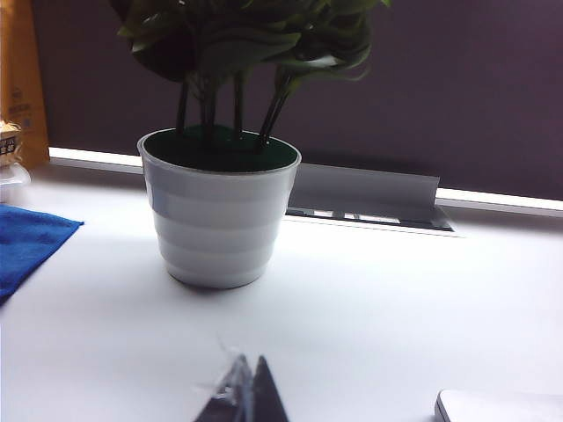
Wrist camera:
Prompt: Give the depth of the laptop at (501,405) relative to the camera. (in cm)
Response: Somewhere near 28.8 centimeters.

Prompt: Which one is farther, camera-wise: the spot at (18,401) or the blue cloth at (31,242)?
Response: The blue cloth at (31,242) is deeper.

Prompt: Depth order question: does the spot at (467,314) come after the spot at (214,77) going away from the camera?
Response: Yes

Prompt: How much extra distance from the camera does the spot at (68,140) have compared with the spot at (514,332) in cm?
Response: Roughly 29.0 centimeters farther from the camera.

